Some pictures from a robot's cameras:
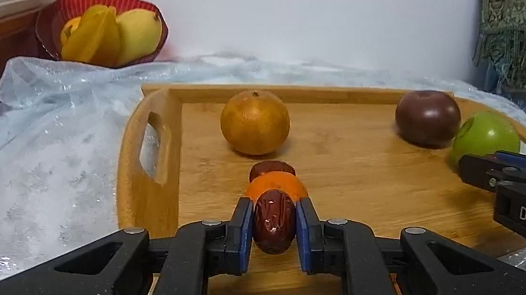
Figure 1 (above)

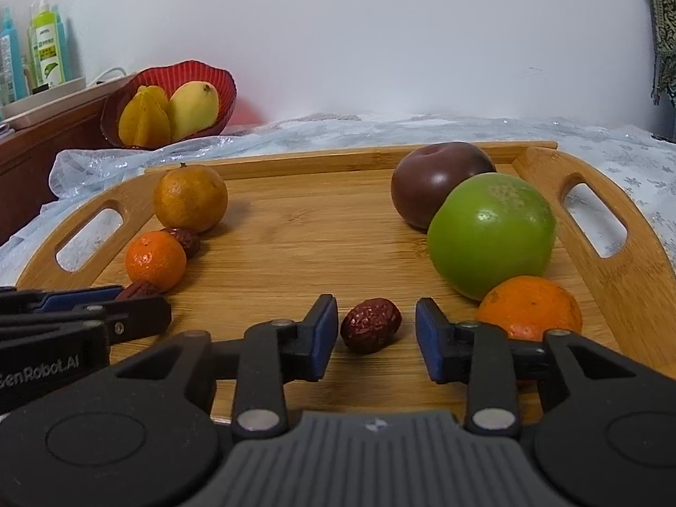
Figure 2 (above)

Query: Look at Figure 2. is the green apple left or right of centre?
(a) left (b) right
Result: (b)
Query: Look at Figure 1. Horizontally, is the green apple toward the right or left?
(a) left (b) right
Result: (b)
